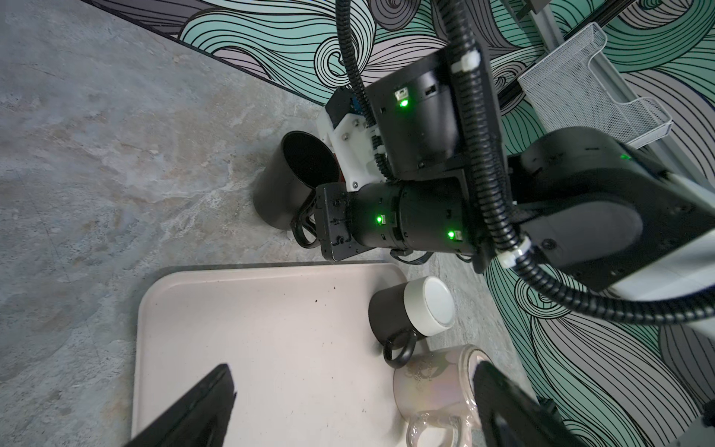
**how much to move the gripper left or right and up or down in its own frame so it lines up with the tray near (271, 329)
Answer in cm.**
9.3 cm left, 14.1 cm down.

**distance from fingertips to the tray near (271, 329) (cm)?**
Approximately 22.9 cm.

